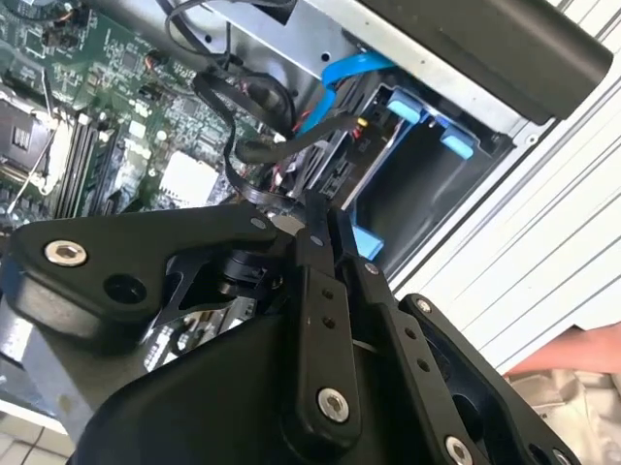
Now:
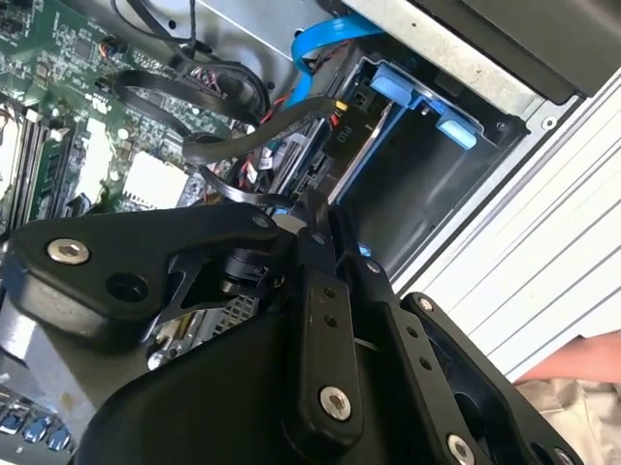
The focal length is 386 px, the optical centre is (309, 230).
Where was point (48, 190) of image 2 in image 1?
[93, 185]
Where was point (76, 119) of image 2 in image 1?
[119, 121]
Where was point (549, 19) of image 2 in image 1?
[530, 59]
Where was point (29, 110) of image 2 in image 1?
[81, 114]
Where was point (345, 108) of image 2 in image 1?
[366, 123]
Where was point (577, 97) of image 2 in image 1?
[554, 119]
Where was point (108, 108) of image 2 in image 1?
[149, 112]
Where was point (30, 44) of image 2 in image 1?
[83, 56]
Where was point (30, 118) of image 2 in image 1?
[81, 121]
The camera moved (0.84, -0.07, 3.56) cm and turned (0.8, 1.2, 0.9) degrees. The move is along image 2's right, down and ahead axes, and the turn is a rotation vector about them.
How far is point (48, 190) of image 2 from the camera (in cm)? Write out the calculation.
Same point in image 1: (93, 185)
Lens distortion: small
Corrected for the turn = (93, 185) rotated by (-0.8, -1.2, -0.9) degrees = (82, 193)
Parallax in x = 82 - 48 = 34 px
Pixels from centre = 82 - 309 = -227 px
Depth = (focal length * move right - pixels from centre * move ahead) / parallax = (386 * 0.84 - (-227) * 3.56) / 34 = (324.24 - (-808.12)) / 34 = 1132.36 / 34 = 33.3 cm
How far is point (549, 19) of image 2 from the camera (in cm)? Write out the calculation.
Same point in image 1: (530, 59)
Lens distortion: small
Corrected for the turn = (530, 59) rotated by (-0.8, -1.2, -0.9) degrees = (515, 64)
Parallax in y = 64 - 19 = 45 px
Pixels from centre = 64 - 230 = -166 px
Depth = (focal length * move down - pixels from centre * move ahead) / parallax = (386 * (-0.07) - (-166) * 3.56) / 45 = (-27.02 - (-590.96)) / 45 = 563.94 / 45 = 12.5 cm
